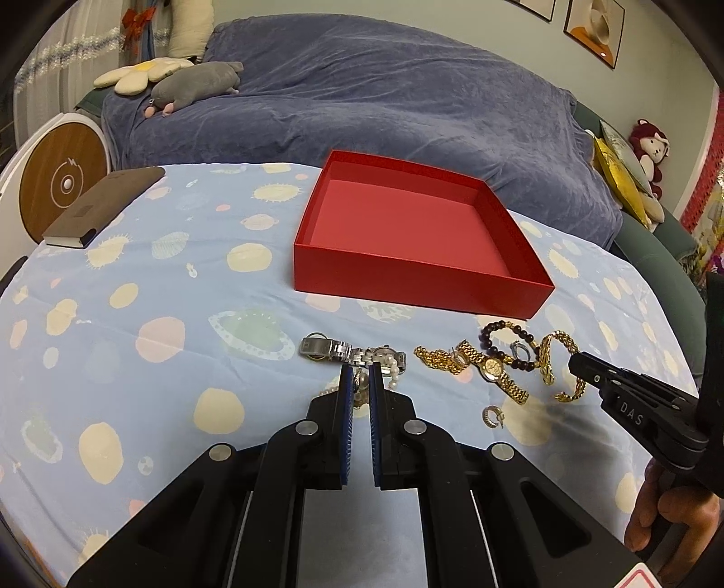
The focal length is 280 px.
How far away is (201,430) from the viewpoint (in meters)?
0.143

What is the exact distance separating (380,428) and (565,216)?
1.137m

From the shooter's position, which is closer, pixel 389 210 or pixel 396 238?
pixel 396 238

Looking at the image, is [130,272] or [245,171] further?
[245,171]

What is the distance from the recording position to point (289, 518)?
0.136 feet

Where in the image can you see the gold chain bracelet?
[546,362]

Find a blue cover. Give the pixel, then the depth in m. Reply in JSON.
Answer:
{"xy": [385, 104], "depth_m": 0.906}

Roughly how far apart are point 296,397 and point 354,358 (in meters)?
0.050

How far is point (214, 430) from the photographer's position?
0.145 metres

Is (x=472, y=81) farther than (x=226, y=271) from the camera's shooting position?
Yes

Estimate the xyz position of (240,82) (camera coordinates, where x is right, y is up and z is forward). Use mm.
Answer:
(-585, 1053, 929)

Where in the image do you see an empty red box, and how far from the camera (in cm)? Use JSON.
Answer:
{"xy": [534, 290], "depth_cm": 22.5}

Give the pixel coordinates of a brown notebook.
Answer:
[104, 206]

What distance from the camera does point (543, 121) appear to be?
3.191 feet

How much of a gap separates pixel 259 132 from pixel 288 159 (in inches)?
5.38

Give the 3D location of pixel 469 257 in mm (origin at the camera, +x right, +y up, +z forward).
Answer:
(125, 56, 314)

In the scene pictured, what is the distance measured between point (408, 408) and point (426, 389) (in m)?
0.118

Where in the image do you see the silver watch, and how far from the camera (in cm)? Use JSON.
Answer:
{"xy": [340, 351], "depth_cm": 18.6}

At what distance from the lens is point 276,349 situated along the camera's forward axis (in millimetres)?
194

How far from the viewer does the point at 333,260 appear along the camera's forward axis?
0.692 feet

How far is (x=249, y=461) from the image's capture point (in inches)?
2.40

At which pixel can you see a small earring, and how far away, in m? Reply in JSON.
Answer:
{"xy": [493, 416], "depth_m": 0.184}

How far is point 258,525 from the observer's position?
0.038 meters
